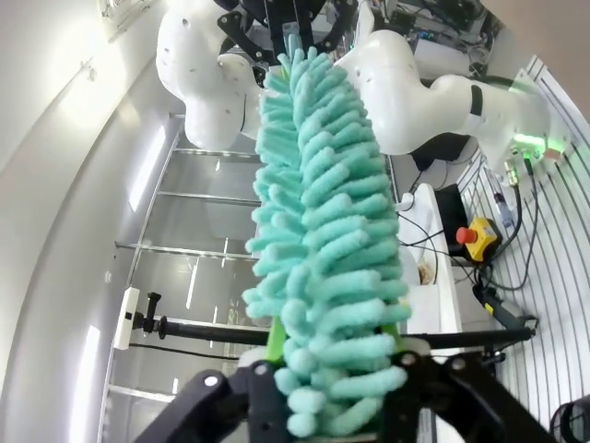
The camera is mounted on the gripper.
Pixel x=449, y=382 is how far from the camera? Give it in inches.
roughly 3.6 in

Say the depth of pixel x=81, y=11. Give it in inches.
roughly 62.7 in

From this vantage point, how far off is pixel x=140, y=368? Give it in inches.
roughly 89.9 in

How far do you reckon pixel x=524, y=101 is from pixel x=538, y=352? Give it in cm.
roughly 42.2 cm

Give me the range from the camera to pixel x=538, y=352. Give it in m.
roughly 0.404 m

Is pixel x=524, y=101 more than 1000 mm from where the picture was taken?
no

